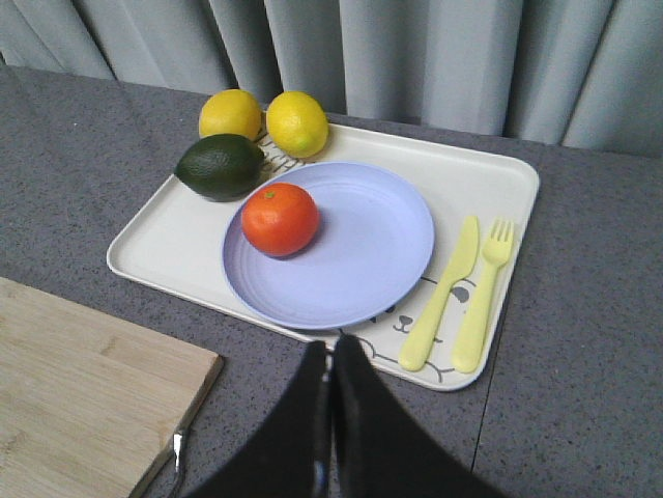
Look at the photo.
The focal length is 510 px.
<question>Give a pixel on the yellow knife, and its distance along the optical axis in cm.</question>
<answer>(440, 295), 44.4cm</answer>
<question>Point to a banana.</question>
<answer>Not visible</answer>
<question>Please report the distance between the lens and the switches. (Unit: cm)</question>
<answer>No switches visible</answer>
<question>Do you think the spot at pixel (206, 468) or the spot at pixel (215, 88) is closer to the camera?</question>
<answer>spot at pixel (206, 468)</answer>
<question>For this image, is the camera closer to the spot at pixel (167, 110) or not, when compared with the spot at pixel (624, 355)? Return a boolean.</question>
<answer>False</answer>
